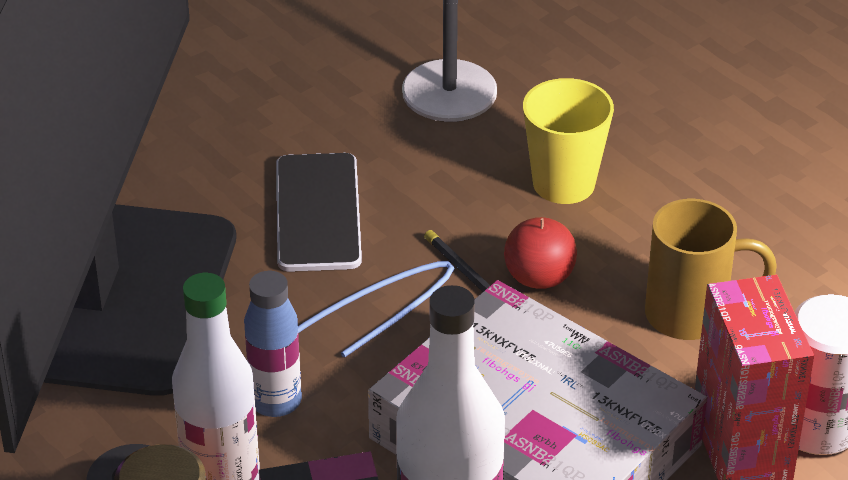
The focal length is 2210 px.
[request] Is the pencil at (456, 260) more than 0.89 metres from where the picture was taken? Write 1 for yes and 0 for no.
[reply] 1
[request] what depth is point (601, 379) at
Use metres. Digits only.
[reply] 1.76
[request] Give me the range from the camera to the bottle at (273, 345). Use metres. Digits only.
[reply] 1.75
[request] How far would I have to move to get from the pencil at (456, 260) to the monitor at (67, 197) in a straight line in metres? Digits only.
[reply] 0.38
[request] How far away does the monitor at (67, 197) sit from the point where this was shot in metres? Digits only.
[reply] 1.71
